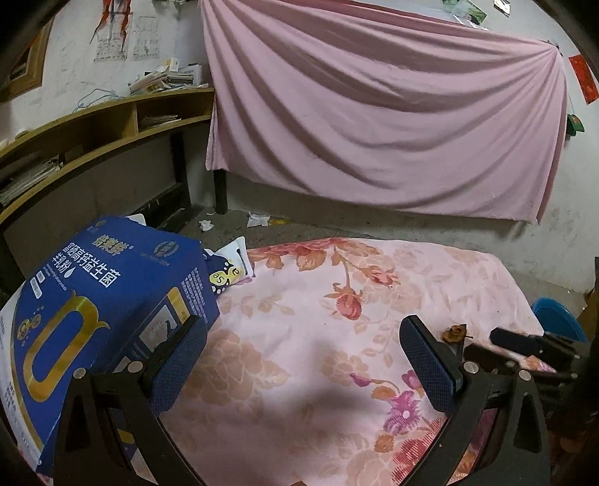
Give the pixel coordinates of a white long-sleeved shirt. I can't answer that: there isn't a white long-sleeved shirt in the photo.
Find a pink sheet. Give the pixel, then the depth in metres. 382,123, 0.796 meters
